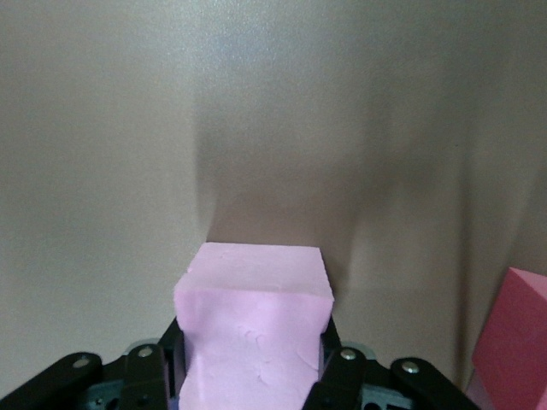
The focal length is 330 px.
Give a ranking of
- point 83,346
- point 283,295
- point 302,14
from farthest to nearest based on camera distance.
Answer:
point 83,346
point 302,14
point 283,295

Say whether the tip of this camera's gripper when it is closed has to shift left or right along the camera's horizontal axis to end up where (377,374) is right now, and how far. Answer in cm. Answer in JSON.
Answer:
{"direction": "right", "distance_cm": 4.4}

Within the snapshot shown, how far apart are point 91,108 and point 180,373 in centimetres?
13.7

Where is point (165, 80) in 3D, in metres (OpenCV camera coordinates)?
(-0.055, -0.064, 0.165)

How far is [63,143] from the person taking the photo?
0.18 m

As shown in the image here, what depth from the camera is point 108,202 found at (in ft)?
0.60

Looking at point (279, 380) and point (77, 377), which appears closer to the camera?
point (77, 377)

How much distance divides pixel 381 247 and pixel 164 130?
0.13 metres

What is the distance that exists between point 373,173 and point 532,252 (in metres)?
0.09

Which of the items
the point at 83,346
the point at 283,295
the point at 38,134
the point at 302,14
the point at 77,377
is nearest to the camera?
the point at 77,377

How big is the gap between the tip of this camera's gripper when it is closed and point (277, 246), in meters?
0.05

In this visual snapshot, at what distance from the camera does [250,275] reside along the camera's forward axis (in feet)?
0.46

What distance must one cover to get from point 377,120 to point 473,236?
0.262 ft

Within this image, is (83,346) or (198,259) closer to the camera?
(198,259)

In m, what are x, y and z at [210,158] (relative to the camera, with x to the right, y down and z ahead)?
(-0.034, -0.026, 0.172)

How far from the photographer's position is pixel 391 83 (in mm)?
159

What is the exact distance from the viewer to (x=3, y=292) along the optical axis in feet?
0.65

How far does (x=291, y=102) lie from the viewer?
16.4cm

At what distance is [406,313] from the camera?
18.5 centimetres

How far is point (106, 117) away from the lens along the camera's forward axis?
17.1 cm

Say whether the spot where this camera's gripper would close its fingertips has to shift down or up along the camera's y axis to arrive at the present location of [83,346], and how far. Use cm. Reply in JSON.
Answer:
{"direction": "down", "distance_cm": 2.4}

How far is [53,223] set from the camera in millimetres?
187

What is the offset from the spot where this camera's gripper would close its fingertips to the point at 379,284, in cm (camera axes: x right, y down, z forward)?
(6.8, -2.1, 1.8)

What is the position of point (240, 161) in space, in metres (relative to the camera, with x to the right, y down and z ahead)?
(-0.018, -0.024, 0.172)

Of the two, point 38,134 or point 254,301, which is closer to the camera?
point 254,301

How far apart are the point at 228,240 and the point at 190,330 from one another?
6.1 cm
